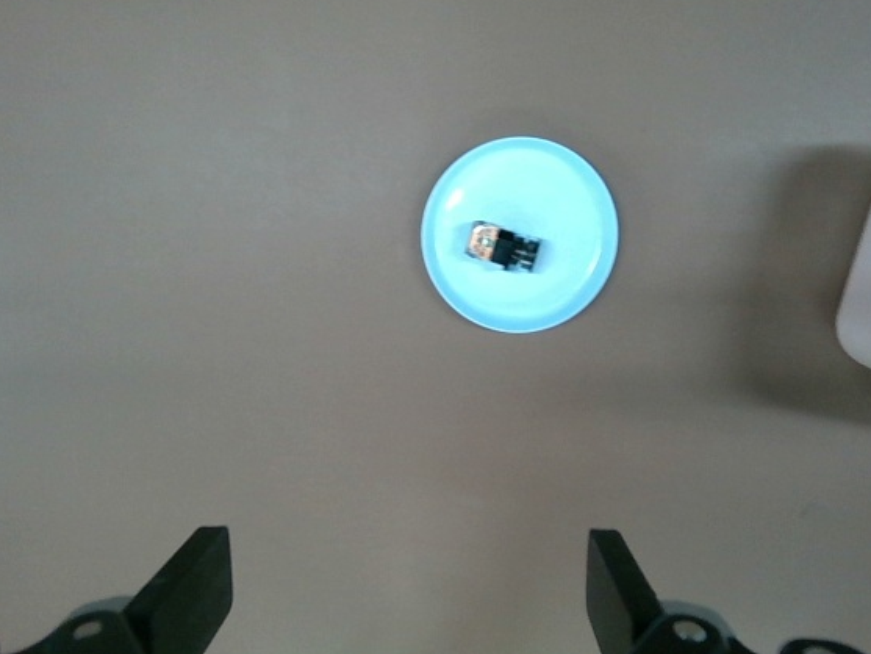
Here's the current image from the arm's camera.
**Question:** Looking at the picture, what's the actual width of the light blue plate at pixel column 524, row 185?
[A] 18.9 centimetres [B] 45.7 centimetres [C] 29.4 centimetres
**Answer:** A

